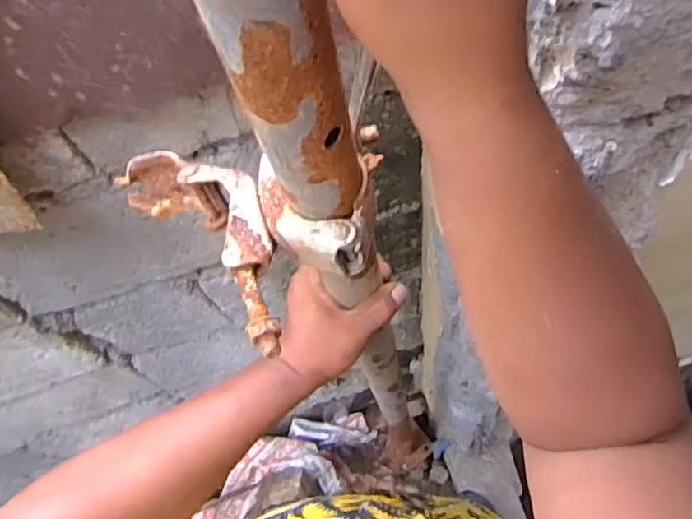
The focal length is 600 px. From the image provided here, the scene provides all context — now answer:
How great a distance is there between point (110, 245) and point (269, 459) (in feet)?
3.356

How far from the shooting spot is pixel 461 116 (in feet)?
0.660

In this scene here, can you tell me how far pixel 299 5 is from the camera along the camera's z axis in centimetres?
21.8

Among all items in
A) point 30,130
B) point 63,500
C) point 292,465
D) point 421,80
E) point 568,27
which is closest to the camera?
point 421,80

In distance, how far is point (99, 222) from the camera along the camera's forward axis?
661 millimetres

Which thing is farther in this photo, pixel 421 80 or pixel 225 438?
pixel 225 438

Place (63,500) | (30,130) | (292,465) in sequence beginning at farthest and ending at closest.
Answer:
(292,465) → (30,130) → (63,500)

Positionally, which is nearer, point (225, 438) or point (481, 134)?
point (481, 134)

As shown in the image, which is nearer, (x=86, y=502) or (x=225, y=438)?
(x=86, y=502)

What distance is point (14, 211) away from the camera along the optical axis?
0.539 meters

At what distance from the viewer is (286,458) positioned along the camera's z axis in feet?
5.112

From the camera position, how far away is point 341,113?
0.933 ft

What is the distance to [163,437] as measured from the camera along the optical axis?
0.437 metres

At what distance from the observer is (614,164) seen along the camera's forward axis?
1.381 ft

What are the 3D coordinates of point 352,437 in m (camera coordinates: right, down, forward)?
(0.023, 0.492, 1.639)

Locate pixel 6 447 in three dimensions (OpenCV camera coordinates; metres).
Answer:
(-0.601, 0.339, 1.128)

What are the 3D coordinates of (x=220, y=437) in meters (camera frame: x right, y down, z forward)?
(-0.090, 0.131, 0.447)

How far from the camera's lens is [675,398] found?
0.923 feet

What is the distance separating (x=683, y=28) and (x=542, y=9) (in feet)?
0.270

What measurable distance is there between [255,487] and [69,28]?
134.5cm

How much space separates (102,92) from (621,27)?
379mm

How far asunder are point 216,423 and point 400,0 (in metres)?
0.354

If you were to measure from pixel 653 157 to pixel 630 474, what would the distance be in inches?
11.58
